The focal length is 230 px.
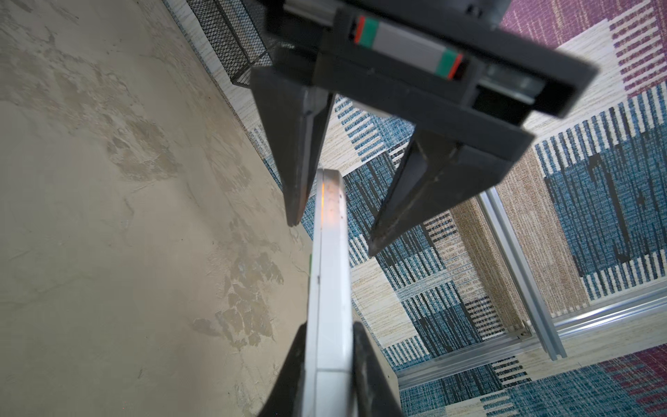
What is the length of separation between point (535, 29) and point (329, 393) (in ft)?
2.024

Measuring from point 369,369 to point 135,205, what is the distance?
26.4cm

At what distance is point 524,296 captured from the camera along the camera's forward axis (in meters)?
0.493

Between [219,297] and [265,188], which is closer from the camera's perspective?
[219,297]

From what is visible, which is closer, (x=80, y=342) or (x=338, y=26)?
(x=338, y=26)

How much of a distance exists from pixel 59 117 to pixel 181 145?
0.402 feet

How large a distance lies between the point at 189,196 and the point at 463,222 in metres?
0.558

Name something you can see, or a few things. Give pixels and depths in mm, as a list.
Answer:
- remote (330, 270): 92 mm

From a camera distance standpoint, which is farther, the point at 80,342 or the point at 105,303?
the point at 105,303

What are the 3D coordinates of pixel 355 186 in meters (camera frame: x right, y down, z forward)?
(0.063, -0.043, 0.566)

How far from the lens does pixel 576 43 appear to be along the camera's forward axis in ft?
1.371

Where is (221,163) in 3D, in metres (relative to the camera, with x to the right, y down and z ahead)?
(-0.179, -0.065, 0.389)

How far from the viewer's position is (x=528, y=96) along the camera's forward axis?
6.9cm

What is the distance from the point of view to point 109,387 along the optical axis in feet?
0.527

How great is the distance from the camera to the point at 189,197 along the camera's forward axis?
0.970ft

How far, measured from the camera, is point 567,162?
481mm

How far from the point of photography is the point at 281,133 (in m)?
0.087

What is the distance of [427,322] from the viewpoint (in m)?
0.649
